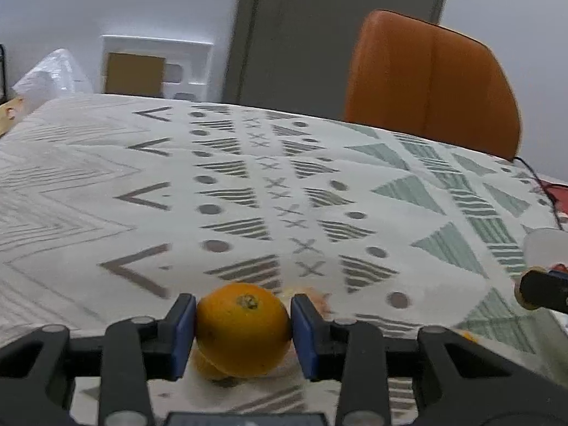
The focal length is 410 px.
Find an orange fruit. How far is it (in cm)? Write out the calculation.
Pixel: (241, 324)
Edge pixels: (243, 283), (243, 377)
Size in the image = 377 - 283 = 94 px
Physical size ≈ 3.2 cm
Depth = focal length × physical size / size in the image = 410 × 3.2 / 94 = 14.0 cm
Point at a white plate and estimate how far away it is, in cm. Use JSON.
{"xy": [548, 247], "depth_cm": 30.6}
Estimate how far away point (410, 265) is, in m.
0.30
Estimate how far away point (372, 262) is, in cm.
28.9
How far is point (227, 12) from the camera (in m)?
1.50
